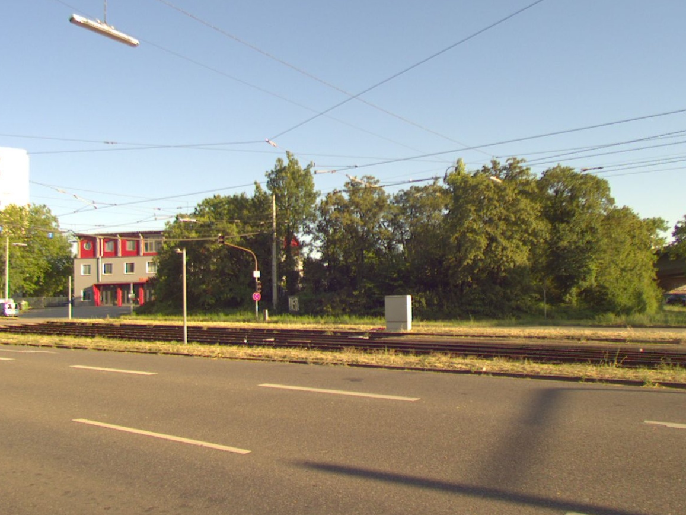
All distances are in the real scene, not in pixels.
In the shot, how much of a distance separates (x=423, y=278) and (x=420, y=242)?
4087 millimetres

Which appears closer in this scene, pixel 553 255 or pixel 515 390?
pixel 515 390

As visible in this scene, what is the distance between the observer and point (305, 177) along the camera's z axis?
2153 inches

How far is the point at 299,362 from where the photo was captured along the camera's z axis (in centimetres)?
1405

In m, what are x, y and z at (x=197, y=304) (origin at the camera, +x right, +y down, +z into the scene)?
(-13.90, 4.31, 55.77)

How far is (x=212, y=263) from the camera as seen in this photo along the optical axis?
55.6 meters

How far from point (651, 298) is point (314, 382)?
148 ft

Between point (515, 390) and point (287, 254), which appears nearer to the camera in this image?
point (515, 390)

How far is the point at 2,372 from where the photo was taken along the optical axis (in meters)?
12.4

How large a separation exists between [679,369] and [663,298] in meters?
43.0

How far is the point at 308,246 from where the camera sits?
51644mm

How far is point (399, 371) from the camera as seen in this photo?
1245 centimetres

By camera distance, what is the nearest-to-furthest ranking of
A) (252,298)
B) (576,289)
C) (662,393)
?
(662,393) < (576,289) < (252,298)

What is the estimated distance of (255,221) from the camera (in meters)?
58.0

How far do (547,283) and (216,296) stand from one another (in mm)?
29261

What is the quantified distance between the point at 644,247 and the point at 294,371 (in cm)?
5177

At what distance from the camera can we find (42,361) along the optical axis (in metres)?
15.2

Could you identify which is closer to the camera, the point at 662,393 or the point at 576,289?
the point at 662,393

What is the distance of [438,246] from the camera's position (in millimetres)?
45662

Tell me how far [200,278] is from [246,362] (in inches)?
2210

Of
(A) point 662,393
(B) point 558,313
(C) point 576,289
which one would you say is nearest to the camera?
(A) point 662,393

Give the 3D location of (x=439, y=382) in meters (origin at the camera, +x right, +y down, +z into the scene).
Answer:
(1.69, 2.15, 10.50)

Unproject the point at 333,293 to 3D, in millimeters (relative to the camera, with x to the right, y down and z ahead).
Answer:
(-877, 3156, 52517)
